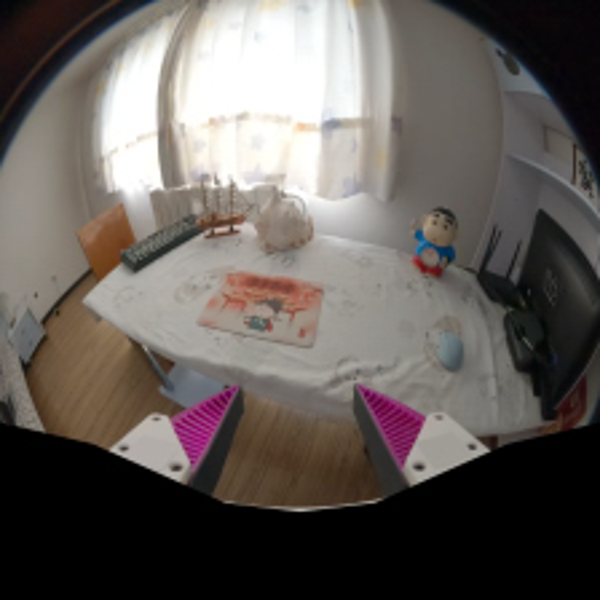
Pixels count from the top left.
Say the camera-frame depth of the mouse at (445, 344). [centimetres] around 44.5 centimetres
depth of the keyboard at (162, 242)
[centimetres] around 68.0 centimetres
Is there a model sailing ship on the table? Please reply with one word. Yes
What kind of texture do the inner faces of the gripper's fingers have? They have a ribbed texture of parallel ridges.
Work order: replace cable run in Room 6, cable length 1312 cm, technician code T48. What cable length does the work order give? 1312 cm
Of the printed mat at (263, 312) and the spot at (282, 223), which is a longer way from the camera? the spot at (282, 223)
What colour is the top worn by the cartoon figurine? The figurine's top is blue.
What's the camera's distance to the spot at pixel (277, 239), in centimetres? around 69.7 centimetres
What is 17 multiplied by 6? It's 102.
